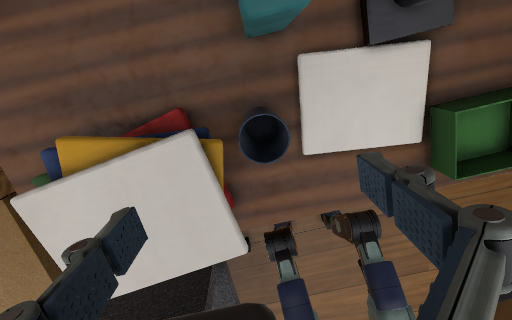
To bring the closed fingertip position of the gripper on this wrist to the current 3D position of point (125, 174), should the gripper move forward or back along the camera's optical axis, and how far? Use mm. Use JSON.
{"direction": "forward", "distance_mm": 185}

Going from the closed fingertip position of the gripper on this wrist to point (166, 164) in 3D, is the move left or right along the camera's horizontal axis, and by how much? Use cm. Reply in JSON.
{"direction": "left", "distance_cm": 11.0}

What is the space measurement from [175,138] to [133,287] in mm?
248

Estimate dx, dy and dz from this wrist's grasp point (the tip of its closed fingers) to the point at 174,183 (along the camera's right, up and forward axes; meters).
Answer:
(-0.103, -0.007, 0.191)

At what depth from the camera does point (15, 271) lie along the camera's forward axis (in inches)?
35.01

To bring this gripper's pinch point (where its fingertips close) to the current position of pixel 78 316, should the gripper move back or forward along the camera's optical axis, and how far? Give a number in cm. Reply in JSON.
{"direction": "back", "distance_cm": 6.0}

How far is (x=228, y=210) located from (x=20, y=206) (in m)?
0.278

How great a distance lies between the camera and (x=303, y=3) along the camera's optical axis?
0.768 ft

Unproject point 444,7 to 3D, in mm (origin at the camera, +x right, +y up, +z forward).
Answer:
(261, 211, 379)

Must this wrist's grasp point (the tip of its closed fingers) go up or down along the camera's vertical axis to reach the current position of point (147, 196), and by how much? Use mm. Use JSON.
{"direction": "down", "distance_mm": 25}

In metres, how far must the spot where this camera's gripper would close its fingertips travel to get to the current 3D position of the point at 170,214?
0.240

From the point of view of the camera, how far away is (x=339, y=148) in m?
0.455

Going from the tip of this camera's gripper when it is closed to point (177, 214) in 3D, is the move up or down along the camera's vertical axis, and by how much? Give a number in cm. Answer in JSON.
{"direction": "down", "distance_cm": 5.1}

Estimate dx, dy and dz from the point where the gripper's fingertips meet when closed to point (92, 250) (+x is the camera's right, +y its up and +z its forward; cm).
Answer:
(-7.3, -1.9, -4.0)

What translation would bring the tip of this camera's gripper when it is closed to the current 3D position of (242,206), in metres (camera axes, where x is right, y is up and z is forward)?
(-0.019, -0.061, 0.326)

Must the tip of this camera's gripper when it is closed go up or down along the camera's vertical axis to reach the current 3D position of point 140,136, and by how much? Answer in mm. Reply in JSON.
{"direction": "up", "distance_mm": 57}

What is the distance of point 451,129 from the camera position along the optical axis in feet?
1.329

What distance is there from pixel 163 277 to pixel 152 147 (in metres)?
0.203

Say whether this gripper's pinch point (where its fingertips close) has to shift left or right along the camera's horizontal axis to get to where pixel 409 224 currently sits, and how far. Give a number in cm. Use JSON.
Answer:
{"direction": "right", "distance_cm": 7.1}

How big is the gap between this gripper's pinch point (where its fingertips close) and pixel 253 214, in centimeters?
34.1
